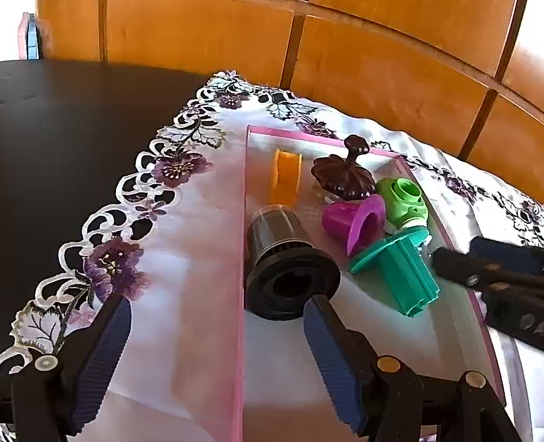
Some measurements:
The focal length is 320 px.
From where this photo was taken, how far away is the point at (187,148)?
The depth of the point at (187,148) is 33.1 cm.
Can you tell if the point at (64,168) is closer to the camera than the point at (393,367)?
No.
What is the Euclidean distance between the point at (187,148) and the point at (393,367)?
The 3D distance between the point at (187,148) and the point at (393,367) comes to 30.5 cm.
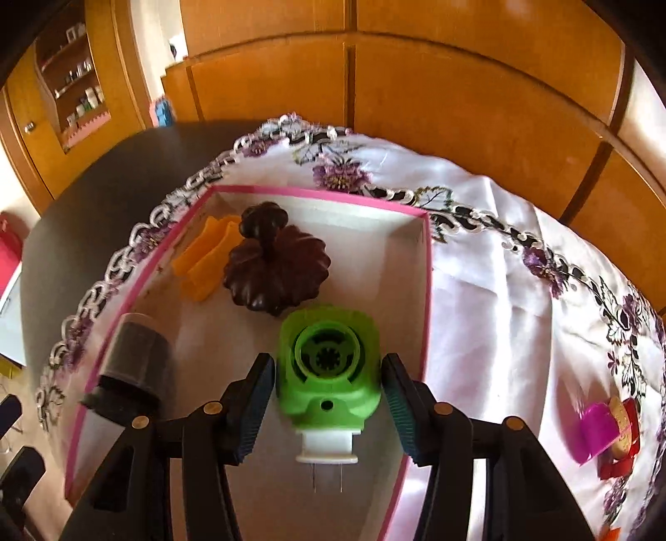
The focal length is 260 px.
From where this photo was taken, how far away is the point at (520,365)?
The depth of the point at (520,365) is 14.0 cm.
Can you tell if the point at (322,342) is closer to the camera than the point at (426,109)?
Yes.
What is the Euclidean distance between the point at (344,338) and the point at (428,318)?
The 3D distance between the point at (344,338) and the point at (428,318) comes to 4.7 cm.
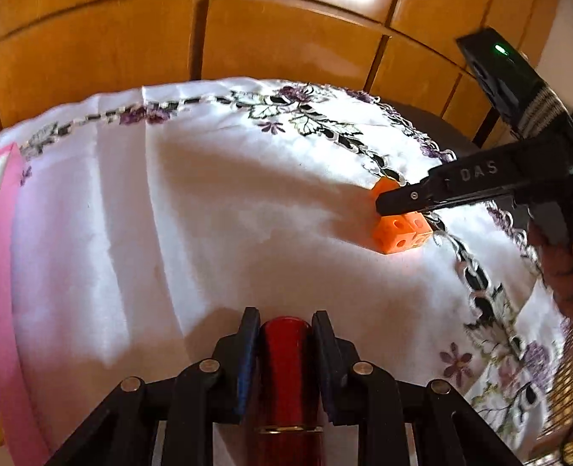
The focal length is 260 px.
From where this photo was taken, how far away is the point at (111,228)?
The depth of the point at (111,228) is 13.4 cm.
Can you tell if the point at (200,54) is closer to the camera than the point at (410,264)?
No.
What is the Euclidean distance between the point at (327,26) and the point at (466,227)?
The 3D distance between the point at (327,26) and the point at (466,227) comes to 43.2 cm.
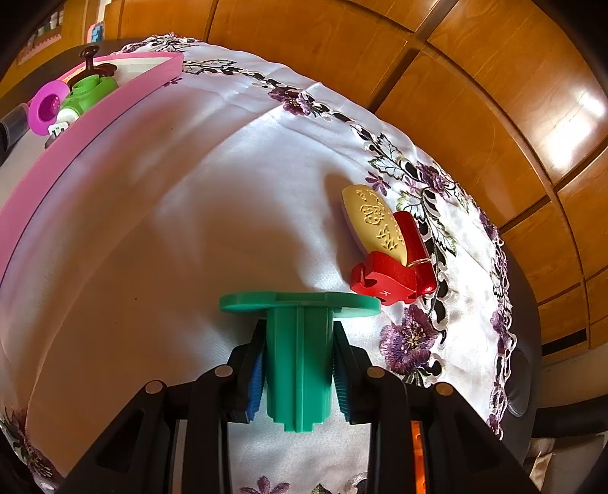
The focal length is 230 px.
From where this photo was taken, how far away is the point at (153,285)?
The depth of the point at (153,285) is 10.6 cm.
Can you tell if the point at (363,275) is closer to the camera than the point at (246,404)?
No.
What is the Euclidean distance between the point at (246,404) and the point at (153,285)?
The 3D distance between the point at (246,404) and the point at (153,285) comes to 8.1 cm.
